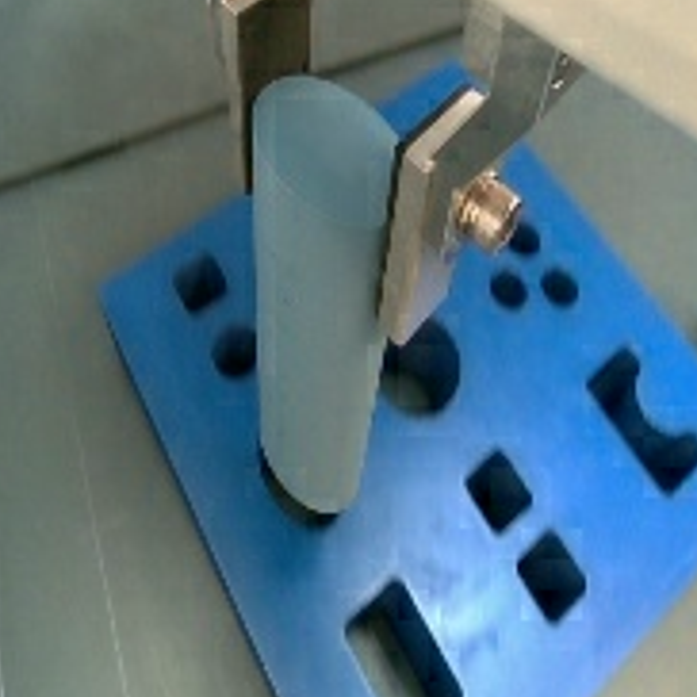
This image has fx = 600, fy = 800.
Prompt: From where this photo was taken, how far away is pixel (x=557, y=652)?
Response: It's about 24.3 centimetres away.

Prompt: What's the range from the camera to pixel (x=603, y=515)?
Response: 26.7 centimetres, roughly.

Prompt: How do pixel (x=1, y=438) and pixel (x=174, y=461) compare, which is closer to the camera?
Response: Pixel (x=174, y=461) is closest.

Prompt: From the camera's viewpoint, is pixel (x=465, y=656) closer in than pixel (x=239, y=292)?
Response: yes

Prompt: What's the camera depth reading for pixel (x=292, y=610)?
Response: I'd say 23.6 centimetres.

